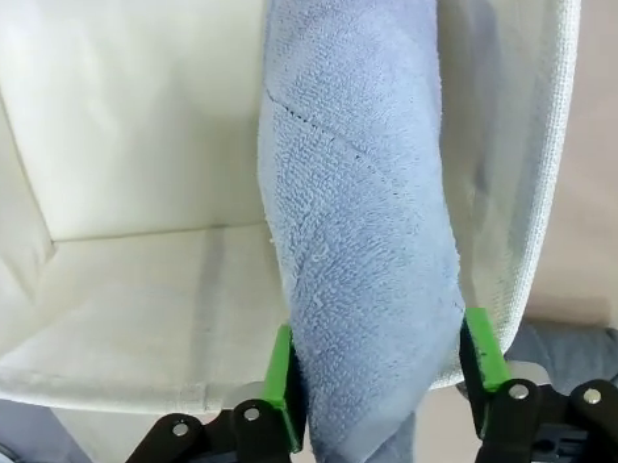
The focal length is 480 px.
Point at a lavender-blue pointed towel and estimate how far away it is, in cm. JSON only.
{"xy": [360, 204], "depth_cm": 12.4}
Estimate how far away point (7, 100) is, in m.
0.240
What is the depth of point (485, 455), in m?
0.080
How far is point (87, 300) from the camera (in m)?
0.244
